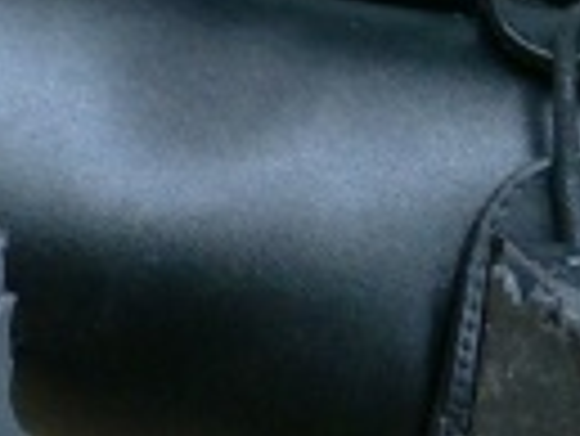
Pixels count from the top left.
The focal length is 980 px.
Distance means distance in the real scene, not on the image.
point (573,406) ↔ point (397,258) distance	2.2 in
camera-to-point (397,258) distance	5.7 in
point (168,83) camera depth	6.0 in
